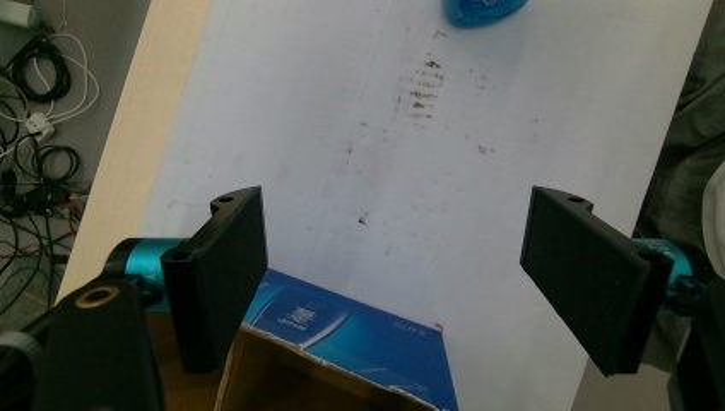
**distance camera the spot at [286, 120]
Tell me briefly.**
40.9 cm.

**distance camera the spot at [512, 124]
Tell me briefly.**
37.8 cm.

**distance camera the spot at [354, 100]
Tell me briefly.**
39.9 cm.

**distance camera the spot at [334, 184]
Tell me briefly.**
40.0 cm.

